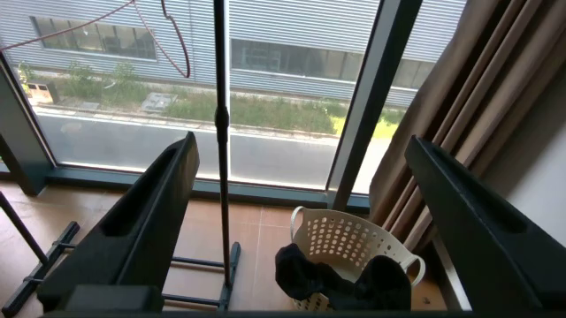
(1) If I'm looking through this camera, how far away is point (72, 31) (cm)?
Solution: Point (72, 31) sits about 81.2 cm away.
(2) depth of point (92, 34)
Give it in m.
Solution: It's 0.810 m away.
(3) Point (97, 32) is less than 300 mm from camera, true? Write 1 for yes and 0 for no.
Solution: 0
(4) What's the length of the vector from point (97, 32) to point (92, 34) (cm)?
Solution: About 1.7 cm apart.
